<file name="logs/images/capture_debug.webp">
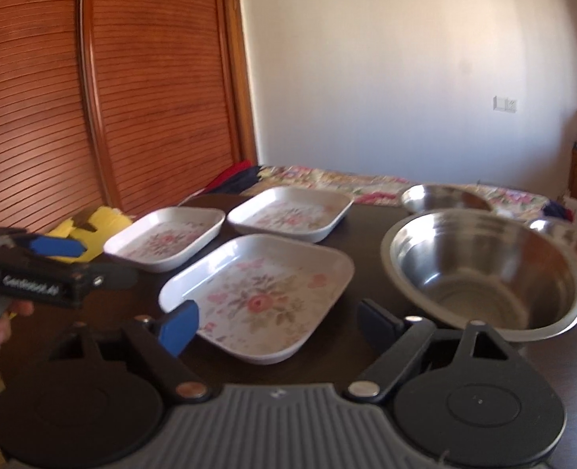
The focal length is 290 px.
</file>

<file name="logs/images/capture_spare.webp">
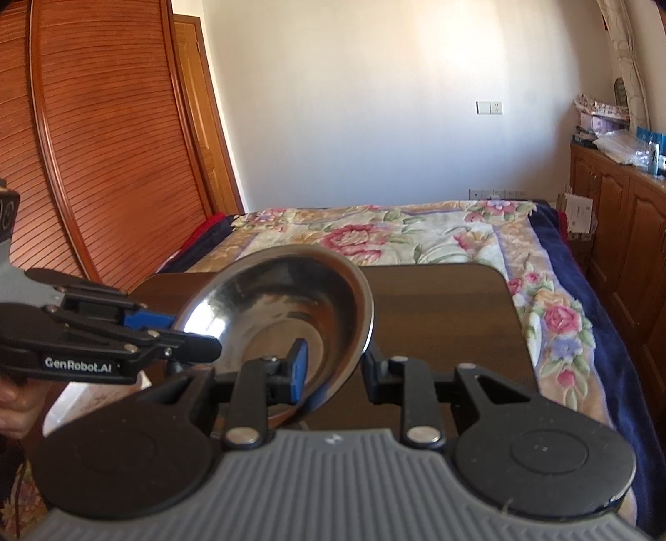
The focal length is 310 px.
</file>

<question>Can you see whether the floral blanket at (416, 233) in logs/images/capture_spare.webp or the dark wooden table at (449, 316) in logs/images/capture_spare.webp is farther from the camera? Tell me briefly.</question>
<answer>Looks like the floral blanket.</answer>
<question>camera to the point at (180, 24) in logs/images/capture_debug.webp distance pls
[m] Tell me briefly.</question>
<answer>Maybe 0.88 metres.</answer>
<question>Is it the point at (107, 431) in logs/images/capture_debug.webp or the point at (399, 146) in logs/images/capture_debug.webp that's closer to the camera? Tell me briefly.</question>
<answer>The point at (107, 431) in logs/images/capture_debug.webp is the nearer one.</answer>
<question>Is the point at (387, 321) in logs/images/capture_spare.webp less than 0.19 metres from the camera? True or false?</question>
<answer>false</answer>
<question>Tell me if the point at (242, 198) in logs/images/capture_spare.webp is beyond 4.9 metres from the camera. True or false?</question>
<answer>false</answer>
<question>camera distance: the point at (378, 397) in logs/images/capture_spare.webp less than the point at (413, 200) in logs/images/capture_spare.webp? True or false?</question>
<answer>true</answer>
